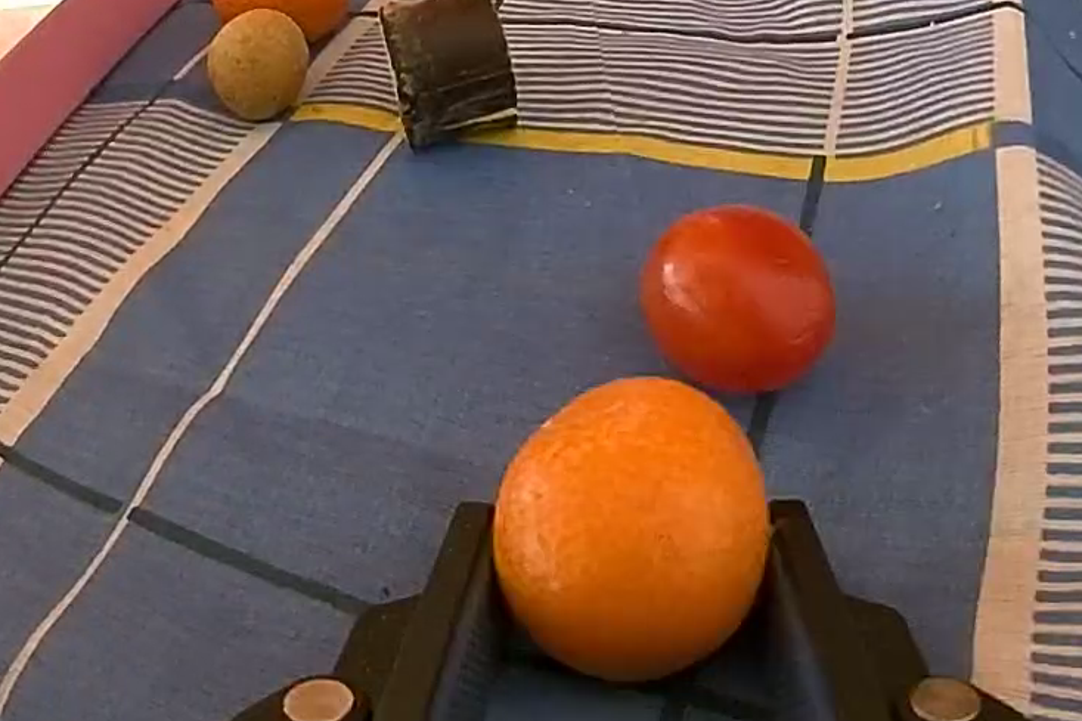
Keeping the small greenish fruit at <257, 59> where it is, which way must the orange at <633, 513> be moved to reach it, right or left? left
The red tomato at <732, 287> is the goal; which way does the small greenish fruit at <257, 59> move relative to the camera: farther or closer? closer
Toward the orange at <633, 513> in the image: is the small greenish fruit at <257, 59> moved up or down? down
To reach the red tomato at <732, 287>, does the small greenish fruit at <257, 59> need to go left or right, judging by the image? right
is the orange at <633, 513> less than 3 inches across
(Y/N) Y
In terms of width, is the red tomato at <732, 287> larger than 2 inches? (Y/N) N
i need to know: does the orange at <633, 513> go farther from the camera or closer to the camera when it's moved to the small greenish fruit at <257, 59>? farther
